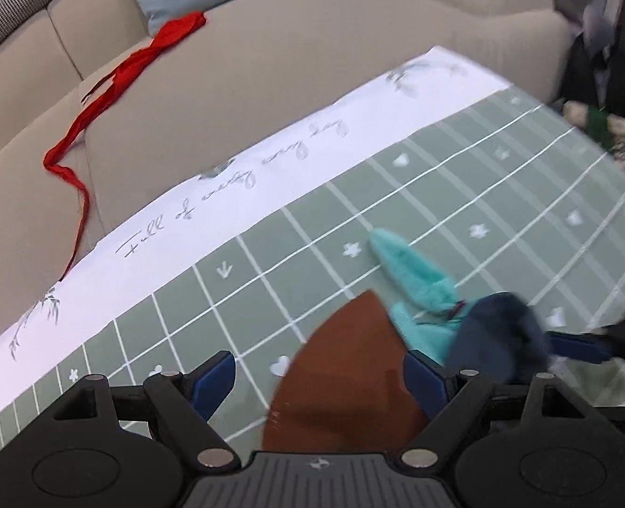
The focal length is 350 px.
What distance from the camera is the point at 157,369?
246 mm

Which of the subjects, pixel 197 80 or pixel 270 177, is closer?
pixel 270 177

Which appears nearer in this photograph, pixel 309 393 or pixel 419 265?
pixel 309 393

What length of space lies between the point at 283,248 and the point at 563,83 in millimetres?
784

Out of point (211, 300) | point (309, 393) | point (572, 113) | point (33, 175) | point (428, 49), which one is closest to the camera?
point (309, 393)

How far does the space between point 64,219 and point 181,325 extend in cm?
28.2

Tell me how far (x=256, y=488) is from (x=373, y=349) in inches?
5.80

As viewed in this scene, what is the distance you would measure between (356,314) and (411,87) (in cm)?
29.8

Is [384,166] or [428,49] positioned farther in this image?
[428,49]

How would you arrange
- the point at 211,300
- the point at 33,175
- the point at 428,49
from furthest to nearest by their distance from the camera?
the point at 33,175, the point at 428,49, the point at 211,300

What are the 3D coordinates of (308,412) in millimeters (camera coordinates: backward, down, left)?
(-180, 88, 2)

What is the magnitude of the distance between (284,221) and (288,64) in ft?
0.878

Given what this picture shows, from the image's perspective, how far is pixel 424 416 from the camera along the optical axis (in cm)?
16.5

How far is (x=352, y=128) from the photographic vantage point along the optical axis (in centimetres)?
33.9

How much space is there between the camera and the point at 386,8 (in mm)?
496

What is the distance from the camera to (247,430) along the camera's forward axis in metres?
0.213

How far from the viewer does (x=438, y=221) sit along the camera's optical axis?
0.267 metres

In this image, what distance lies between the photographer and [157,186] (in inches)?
14.39

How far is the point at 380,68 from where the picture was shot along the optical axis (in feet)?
1.313

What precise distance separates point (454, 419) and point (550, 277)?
222 mm

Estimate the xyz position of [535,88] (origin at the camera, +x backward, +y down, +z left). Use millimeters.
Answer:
(-549, -351, -456)

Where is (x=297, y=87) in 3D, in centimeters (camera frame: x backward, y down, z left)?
(-39.7, -20.7, 1.9)

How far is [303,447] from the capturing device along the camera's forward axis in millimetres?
173
